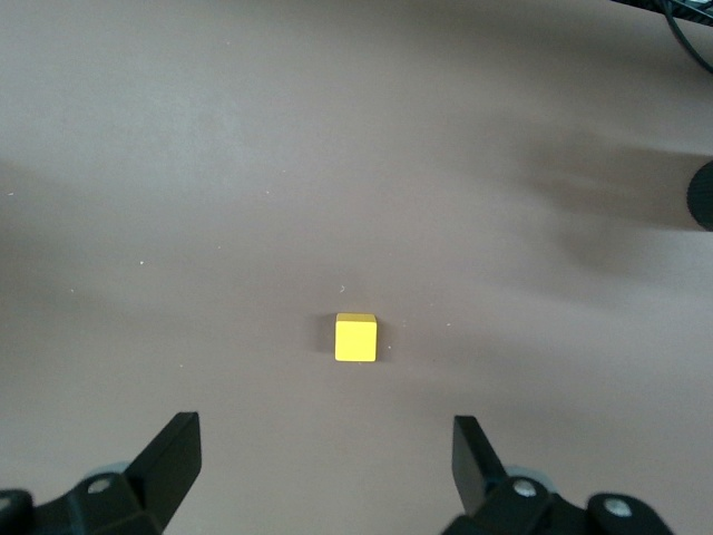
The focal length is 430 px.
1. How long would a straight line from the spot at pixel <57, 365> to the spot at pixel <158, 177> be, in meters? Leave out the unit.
0.293
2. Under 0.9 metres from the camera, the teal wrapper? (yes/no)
Not visible.
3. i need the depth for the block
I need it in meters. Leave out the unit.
0.529
